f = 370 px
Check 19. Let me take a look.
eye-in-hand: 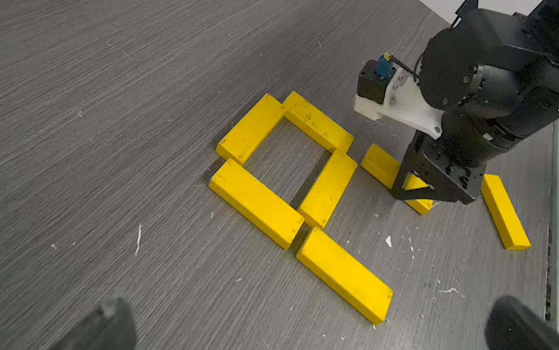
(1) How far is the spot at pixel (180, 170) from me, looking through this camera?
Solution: 13.9 inches
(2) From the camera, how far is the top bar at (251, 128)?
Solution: 15.1 inches
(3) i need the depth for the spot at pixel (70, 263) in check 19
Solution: 11.4 inches
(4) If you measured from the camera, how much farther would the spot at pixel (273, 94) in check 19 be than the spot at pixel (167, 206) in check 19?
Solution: 4.3 inches
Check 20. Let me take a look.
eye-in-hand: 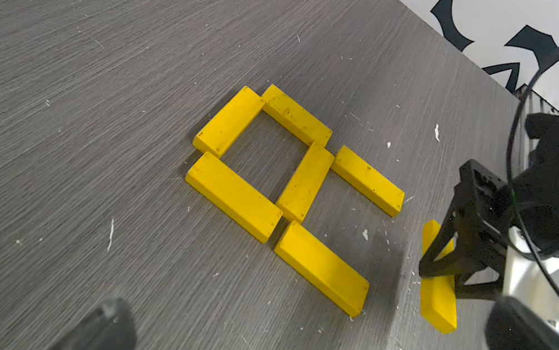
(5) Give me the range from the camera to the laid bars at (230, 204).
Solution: 13.3 inches
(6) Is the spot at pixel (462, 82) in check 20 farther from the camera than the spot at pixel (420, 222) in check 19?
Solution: Yes
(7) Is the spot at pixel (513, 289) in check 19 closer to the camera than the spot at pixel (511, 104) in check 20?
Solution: Yes
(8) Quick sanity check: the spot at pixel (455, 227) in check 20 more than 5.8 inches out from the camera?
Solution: Yes
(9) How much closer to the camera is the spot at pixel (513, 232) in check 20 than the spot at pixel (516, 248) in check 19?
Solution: 7.4 inches
